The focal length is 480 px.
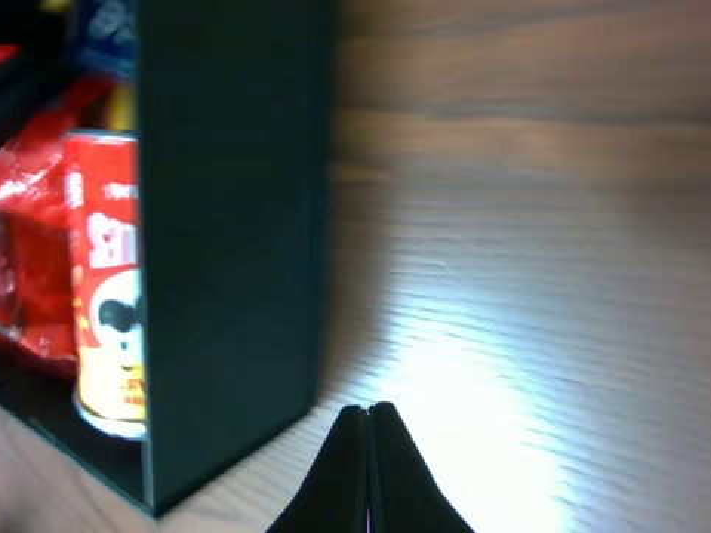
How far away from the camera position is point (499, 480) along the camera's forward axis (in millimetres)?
169

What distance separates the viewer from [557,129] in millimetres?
140

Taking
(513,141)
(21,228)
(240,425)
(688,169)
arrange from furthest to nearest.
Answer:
(21,228), (240,425), (513,141), (688,169)

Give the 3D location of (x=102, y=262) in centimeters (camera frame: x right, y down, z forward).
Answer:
(-8.3, -0.1, 15.8)

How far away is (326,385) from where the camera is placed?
0.674 ft

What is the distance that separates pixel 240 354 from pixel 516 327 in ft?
0.305

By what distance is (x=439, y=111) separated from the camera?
158mm

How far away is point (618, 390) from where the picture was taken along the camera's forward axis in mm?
143

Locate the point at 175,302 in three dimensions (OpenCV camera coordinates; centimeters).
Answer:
(-5.2, 1.1, 14.0)

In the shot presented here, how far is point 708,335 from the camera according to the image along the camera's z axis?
0.128 m

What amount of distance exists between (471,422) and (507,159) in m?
0.092

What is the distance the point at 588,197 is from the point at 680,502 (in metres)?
0.094

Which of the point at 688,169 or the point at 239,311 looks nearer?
the point at 688,169

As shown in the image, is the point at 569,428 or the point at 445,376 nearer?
the point at 569,428

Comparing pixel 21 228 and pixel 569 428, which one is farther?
pixel 21 228

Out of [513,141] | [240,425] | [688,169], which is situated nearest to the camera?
[688,169]

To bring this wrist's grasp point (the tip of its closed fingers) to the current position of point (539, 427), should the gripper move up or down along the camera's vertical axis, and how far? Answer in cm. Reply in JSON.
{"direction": "down", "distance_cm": 1.9}

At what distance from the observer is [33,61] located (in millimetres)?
178

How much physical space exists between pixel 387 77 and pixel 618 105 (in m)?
0.074

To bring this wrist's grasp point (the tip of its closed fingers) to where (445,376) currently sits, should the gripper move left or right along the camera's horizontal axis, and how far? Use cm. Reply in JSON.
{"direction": "right", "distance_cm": 3.2}

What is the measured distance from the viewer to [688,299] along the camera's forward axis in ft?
0.425

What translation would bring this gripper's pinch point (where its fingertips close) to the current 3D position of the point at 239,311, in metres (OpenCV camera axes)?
(-0.040, -0.019, 0.066)

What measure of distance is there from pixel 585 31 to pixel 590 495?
14.1cm

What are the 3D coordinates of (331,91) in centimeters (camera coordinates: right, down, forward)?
(-0.9, -6.5, 17.9)

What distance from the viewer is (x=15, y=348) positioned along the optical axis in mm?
226

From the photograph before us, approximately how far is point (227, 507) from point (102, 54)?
0.738ft

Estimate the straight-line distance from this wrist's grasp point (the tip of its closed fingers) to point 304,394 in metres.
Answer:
0.110
